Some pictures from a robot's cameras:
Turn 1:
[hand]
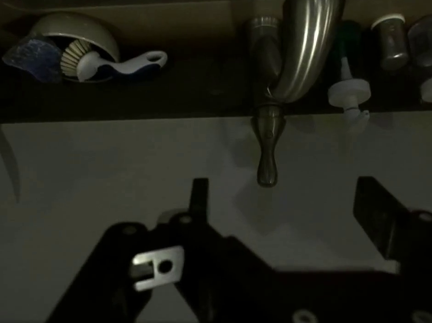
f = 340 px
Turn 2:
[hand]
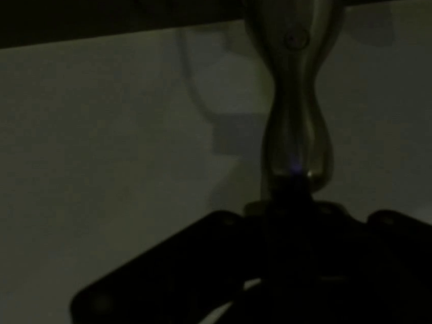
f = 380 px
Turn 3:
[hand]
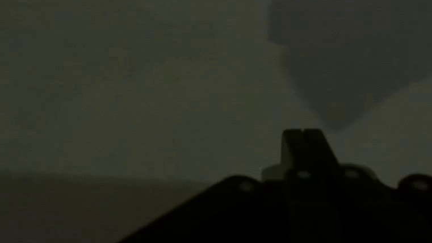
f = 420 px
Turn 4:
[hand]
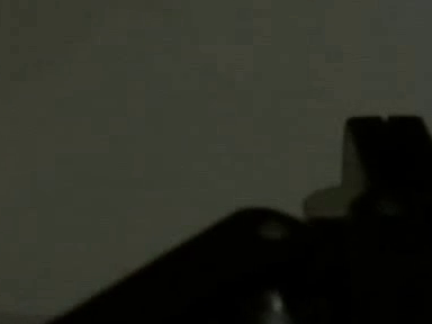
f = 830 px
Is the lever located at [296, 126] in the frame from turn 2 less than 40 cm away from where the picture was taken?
yes
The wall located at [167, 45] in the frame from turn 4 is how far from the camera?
It's about 50.9 cm away.
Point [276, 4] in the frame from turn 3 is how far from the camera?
It's about 31.5 cm away.
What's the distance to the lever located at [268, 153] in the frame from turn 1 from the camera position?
The depth is 44.6 cm.
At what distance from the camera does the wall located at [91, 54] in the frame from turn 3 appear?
35.0 cm from the camera.
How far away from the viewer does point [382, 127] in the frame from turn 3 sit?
Point [382, 127] in the frame from turn 3 sits about 30.1 cm away.
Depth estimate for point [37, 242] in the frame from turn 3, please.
It's about 36.9 cm away.
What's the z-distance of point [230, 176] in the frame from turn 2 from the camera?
29.7 cm from the camera.
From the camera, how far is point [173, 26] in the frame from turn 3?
33.3 cm, roughly.
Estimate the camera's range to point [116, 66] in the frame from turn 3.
Depth: 34.5 cm.
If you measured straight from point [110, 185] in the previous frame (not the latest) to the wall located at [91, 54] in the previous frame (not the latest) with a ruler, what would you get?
It comes to 11.1 cm.
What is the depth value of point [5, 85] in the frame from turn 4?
Point [5, 85] in the frame from turn 4 sits about 54.2 cm away.
